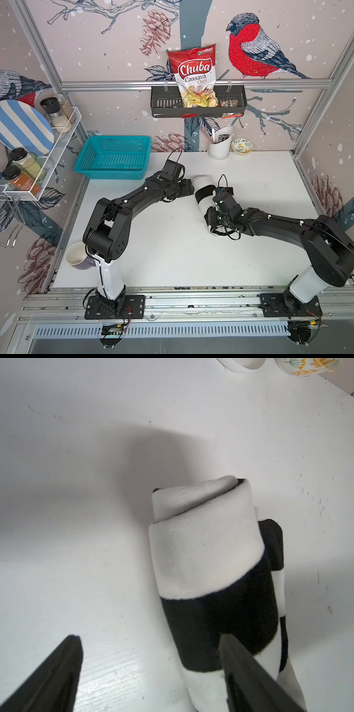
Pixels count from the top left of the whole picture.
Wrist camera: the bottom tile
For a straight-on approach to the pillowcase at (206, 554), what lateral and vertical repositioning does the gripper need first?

36 millimeters right; 15 millimeters up

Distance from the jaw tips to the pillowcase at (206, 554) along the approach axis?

approx. 50 millimeters

